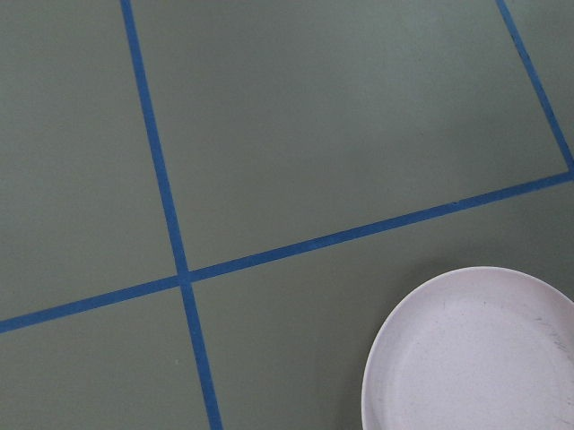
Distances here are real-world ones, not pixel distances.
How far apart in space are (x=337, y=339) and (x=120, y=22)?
14.76 inches

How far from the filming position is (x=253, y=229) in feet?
1.26

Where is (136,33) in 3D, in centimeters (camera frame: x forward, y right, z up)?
(41.8, -15.1, 18.5)

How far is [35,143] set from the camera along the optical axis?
38.6cm

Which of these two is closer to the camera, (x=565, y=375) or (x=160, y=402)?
(x=160, y=402)

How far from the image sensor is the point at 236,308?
36.9 cm

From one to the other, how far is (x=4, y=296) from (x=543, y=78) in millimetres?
567

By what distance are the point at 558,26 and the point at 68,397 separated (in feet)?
2.02

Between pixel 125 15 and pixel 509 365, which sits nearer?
pixel 509 365

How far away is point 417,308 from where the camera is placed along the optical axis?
36.9 centimetres

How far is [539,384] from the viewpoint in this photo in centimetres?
37.4

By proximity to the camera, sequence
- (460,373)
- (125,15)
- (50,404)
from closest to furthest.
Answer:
(50,404) → (460,373) → (125,15)

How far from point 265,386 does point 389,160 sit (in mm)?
240

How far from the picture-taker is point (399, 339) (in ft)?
1.20

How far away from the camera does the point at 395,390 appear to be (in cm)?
36.2

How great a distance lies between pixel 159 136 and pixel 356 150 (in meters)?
0.19

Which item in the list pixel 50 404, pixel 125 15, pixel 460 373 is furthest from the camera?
pixel 125 15

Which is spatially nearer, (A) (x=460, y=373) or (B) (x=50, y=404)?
(B) (x=50, y=404)

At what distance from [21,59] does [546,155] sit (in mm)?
531

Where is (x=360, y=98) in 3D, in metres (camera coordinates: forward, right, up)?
(0.423, 0.074, 0.121)

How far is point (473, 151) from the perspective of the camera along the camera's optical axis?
0.42 metres

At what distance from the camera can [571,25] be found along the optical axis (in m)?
0.46

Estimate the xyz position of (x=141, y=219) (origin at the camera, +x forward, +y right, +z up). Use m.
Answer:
(0.379, -0.133, -0.002)
